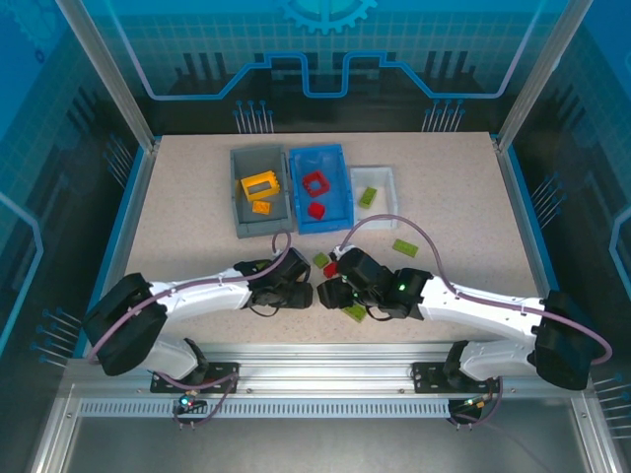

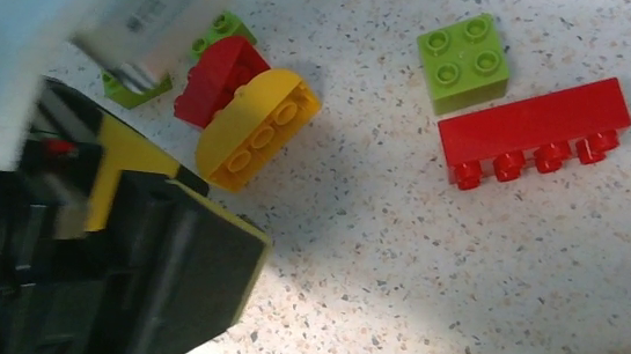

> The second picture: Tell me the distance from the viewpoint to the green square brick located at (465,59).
19.0 cm
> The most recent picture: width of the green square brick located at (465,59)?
3.3 cm
